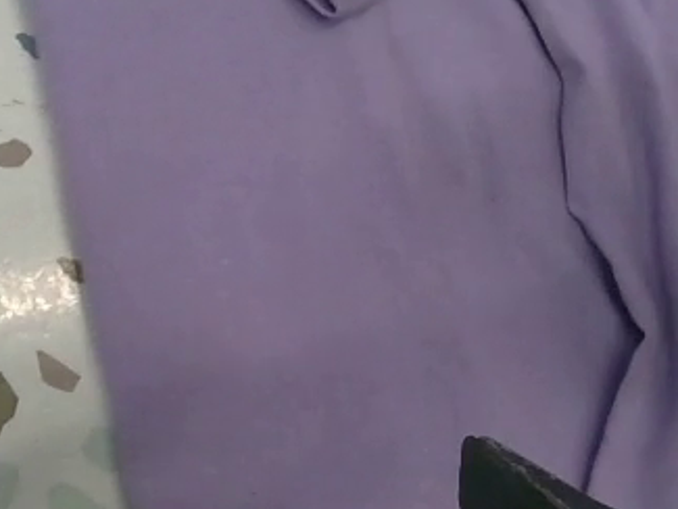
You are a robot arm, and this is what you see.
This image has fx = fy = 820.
<question>How far left or right of the fingertips is the cloth at (403, 174) (cm)? Round it. Spell it out.</question>
<answer>five centimetres to the right</answer>
<question>how much further does the gripper need to advance to be level with the cloth at (403, 174)
I need it in cm. Round it. Spell it out.</question>
<answer>thirteen centimetres</answer>
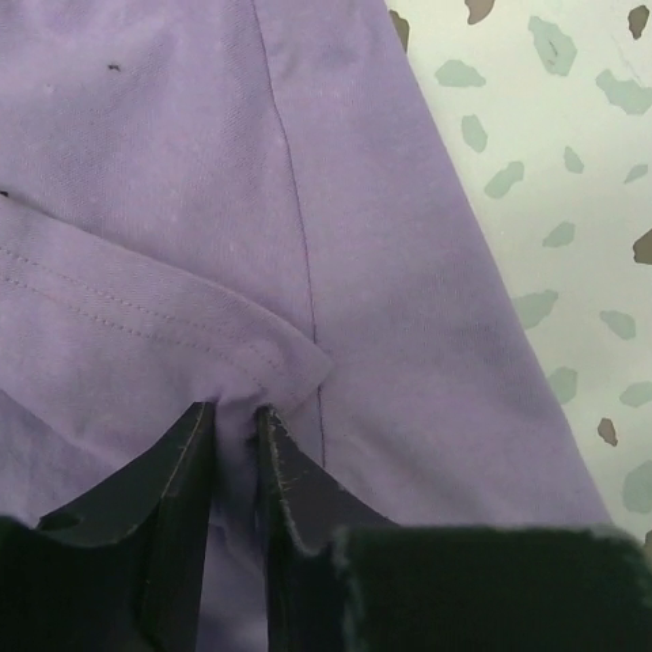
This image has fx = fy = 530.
<question>how much further does the gripper need to advance to be level with the cloth at (234, 224)
I need it in cm. Round it. Spell it out.</question>
<answer>four centimetres</answer>
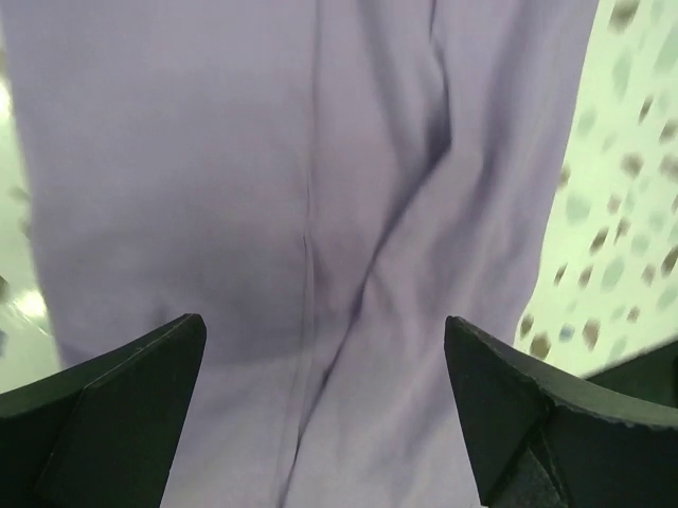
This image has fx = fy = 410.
<question>how much further does the gripper need to advance to be level with the cloth at (319, 175)
I need it in cm. Round it. Spell it out.</question>
<answer>seven centimetres</answer>
